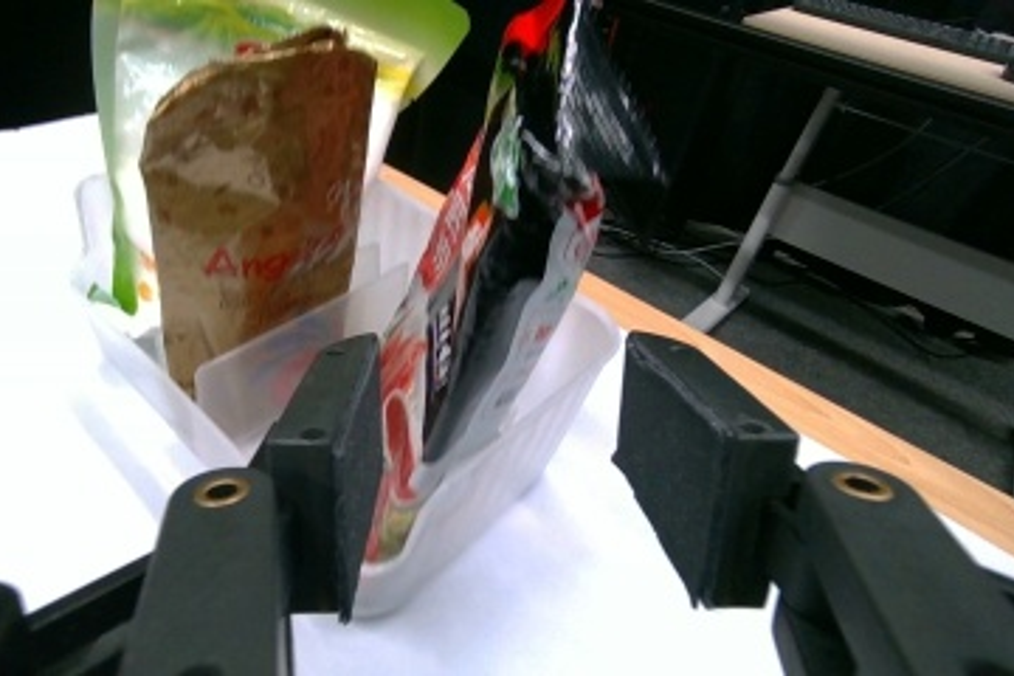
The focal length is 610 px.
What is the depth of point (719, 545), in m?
0.075
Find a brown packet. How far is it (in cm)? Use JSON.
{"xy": [257, 125], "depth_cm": 19.8}
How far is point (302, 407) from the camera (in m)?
0.080
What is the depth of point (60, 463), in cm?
26.7
